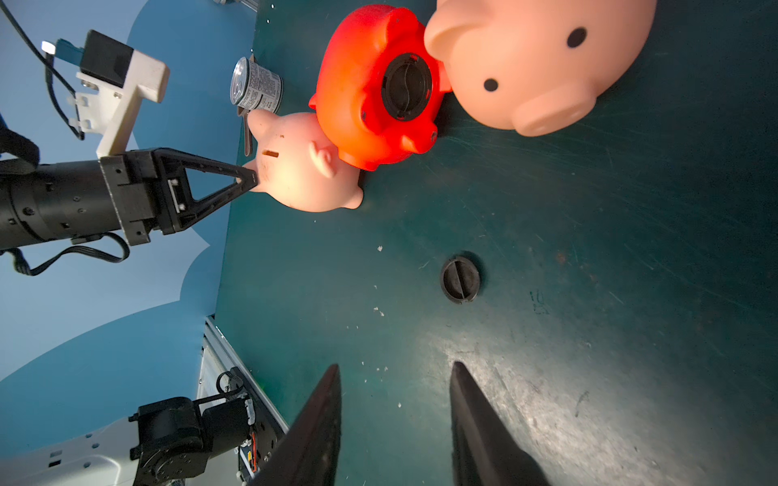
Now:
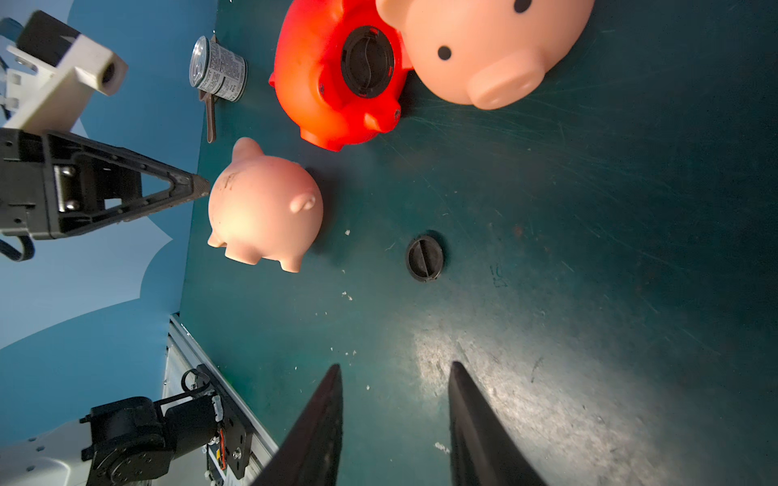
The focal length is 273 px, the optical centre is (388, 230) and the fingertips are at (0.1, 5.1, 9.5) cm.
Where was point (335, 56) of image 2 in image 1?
[376, 83]
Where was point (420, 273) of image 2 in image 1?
[455, 294]
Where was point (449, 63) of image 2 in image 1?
[495, 94]
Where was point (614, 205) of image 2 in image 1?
[669, 237]
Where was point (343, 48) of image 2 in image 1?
[384, 75]
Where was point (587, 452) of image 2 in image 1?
out of view
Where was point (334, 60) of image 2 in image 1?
[376, 88]
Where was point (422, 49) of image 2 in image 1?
[466, 81]
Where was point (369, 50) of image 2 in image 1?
[408, 76]
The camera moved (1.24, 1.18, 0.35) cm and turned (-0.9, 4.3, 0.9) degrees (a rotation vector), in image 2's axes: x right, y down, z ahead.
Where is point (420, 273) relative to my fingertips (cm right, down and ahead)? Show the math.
Match in image 1: (455, 294)
Lens distortion: small, but non-square pixels can throw off triangulation
Depth ~ 22.9 cm
Right of the camera ~ 2.7 cm
Down from the camera ~ 3.4 cm
Offset = (right, down, depth) - fingertips = (2.7, 3.4, 22.9) - (0.1, 5.1, 9.5) = (2.6, -1.7, 13.4) cm
Would closing now pinch that exact spot? no
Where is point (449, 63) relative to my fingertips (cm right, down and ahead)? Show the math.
Match in image 1: (495, 94)
Lens distortion: small, but non-square pixels can throw off triangulation
Depth ~ 14.4 cm
Right of the camera ~ 3.2 cm
Down from the camera ~ -8.2 cm
Offset = (right, down, depth) - fingertips = (3.2, -8.2, 14.4) - (0.1, 5.1, 9.5) = (3.1, -13.3, 4.9) cm
Would closing now pinch that exact spot? no
